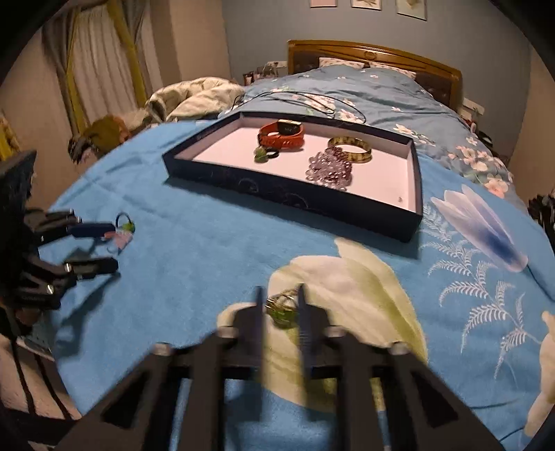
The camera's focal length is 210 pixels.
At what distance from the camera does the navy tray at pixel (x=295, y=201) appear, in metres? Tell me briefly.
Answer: Its depth is about 0.187 metres.
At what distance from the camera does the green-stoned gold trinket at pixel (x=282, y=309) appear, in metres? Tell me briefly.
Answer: Its depth is about 0.124 metres.
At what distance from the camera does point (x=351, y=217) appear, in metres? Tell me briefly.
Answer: Its depth is about 0.168 metres.
